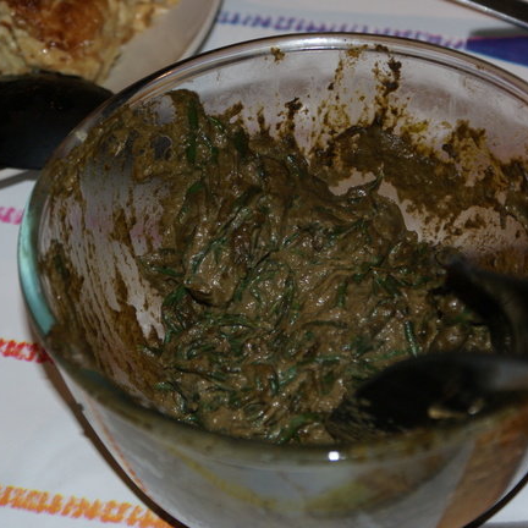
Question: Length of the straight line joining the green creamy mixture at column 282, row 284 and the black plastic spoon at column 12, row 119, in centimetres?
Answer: 12.7 centimetres

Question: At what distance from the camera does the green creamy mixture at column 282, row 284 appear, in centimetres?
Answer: 38.1 centimetres

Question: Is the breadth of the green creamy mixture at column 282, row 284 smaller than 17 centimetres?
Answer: yep

